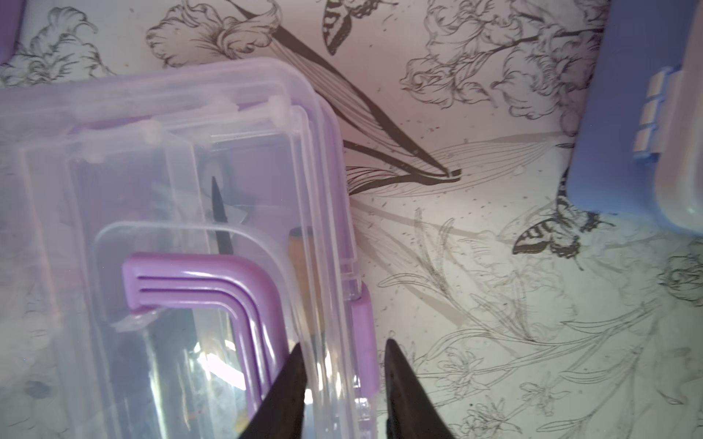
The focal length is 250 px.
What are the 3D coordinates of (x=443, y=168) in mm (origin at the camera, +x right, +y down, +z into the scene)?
(83, -38, 210)

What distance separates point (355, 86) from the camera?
203 millimetres

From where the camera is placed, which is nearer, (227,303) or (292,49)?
(227,303)

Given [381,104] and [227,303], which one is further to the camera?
[381,104]

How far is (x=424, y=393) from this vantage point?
0.070 meters

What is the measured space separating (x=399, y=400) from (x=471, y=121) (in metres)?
0.206

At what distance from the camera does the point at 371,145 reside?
0.678 feet

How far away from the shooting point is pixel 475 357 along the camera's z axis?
0.726ft

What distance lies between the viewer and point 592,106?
19.8 centimetres

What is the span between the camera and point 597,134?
188mm

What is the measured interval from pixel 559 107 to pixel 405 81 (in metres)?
0.135

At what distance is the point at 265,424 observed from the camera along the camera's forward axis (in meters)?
0.060

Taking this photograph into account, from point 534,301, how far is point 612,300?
2.86 inches

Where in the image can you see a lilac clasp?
(363,334)

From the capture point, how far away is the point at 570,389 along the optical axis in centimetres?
22.6

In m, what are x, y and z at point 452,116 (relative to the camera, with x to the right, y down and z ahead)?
(0.090, -0.078, 0.208)

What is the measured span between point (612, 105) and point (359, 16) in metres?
0.201

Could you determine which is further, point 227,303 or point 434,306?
point 434,306
